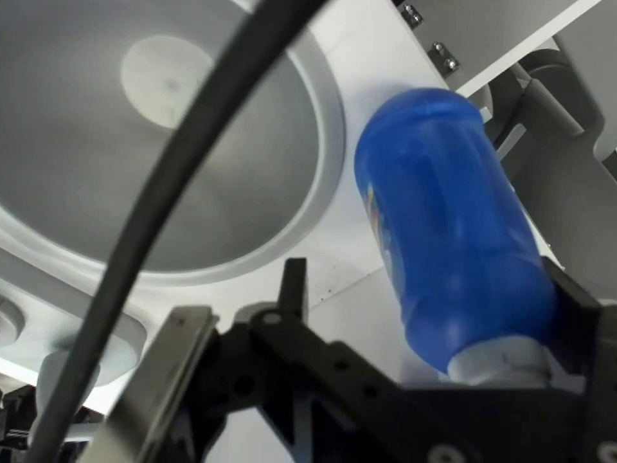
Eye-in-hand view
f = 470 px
Q1. What's the camera depth reading for the blue container at <451, 212>, in inches?
A1. 5.2 inches

Q2. Find which of the point at <267, 366> and the point at <160, 305> lies farther from the camera.
A2. The point at <160, 305>

Q3. Find how much deeper the point at <331, 204> is than the point at <191, 438> in this image. (Unit: inches)
A3. 4.6 inches

Q4. What's the range from the camera to the point at <32, 265>, in inches?
A4. 8.8 inches

Q5. Determine the distance from the blue container at <451, 212> to the point at <191, 438>. (Unit: inches)
A5. 3.4 inches

Q6. Can you see whether the point at <266, 260> or the point at <456, 357> is farther from the camera?
A6. The point at <266, 260>

